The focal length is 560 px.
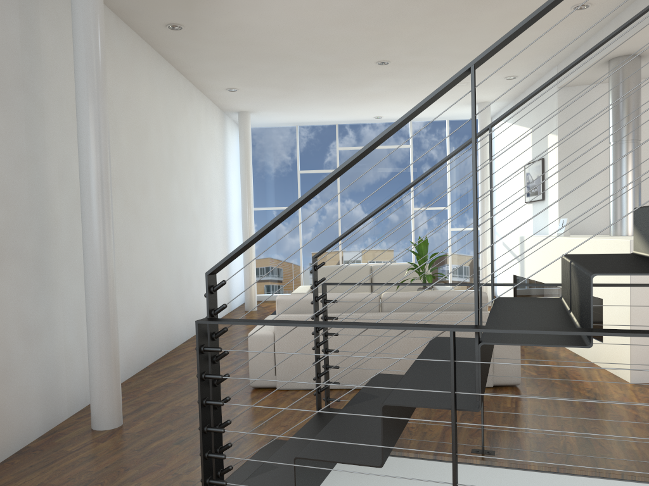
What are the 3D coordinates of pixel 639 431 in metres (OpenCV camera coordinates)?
(1.42, 0.79, 2.53)

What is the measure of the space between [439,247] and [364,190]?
4.26 ft

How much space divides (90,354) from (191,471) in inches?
34.5

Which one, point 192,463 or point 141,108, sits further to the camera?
point 141,108

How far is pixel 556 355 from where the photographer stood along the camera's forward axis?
13.3 feet

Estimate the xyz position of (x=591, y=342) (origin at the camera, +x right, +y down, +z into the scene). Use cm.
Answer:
(60, 19, 127)

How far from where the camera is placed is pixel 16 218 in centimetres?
255

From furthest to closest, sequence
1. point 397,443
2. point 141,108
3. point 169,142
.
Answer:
point 169,142 > point 141,108 > point 397,443

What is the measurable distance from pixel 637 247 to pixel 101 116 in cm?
238

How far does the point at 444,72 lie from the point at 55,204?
3766 mm

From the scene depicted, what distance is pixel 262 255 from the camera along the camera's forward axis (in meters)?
7.85

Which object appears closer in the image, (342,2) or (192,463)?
(192,463)

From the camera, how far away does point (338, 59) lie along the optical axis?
4791 millimetres

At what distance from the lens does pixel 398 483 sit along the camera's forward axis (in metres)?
2.39

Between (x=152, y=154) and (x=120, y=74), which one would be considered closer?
(x=120, y=74)

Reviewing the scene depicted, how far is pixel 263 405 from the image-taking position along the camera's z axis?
10.1 feet

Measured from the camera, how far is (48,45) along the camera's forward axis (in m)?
2.85

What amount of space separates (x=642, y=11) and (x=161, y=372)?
338 centimetres

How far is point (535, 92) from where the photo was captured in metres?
2.08

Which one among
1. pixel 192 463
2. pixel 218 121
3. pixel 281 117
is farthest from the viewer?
pixel 281 117

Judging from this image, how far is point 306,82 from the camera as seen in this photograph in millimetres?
5494

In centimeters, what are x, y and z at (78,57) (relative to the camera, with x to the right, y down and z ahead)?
(-117, -95, 267)

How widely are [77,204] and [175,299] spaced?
1.78m
